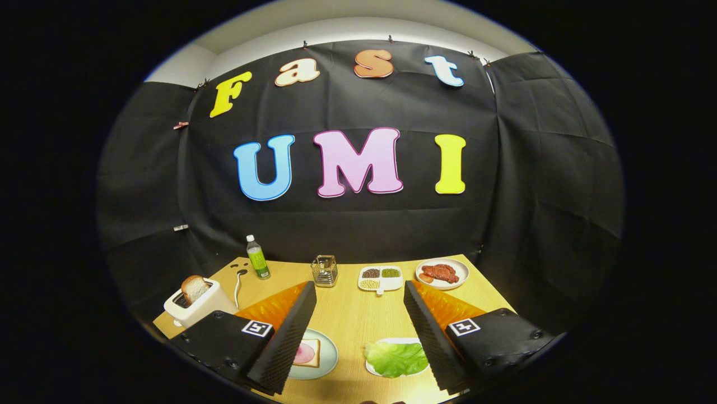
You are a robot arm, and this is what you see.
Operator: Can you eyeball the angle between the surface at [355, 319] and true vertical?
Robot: Around 90 degrees
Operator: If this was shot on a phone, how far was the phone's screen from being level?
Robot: Around 81 degrees
